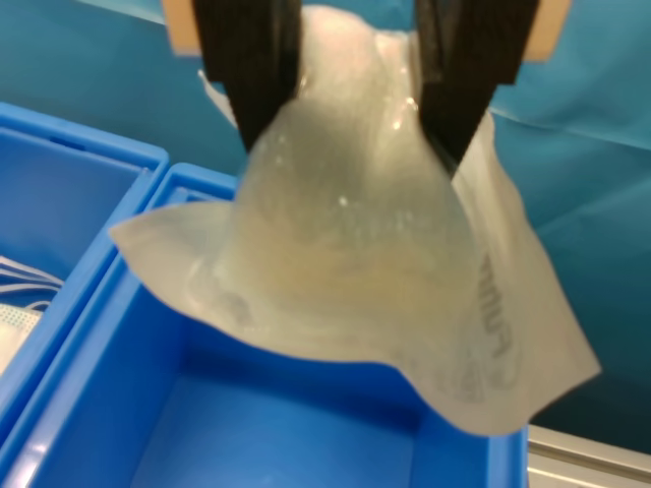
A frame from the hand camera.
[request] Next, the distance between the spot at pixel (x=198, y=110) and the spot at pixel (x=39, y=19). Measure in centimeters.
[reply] roughly 11 cm
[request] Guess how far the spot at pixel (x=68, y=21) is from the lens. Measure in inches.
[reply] Around 15 in.
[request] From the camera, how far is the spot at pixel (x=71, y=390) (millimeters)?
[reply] Its depth is about 195 mm.
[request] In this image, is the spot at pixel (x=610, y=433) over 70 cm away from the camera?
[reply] no
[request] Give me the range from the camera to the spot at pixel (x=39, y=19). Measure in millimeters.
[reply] Close to 389 mm.
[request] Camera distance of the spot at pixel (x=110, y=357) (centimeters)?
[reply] Close to 21 cm.
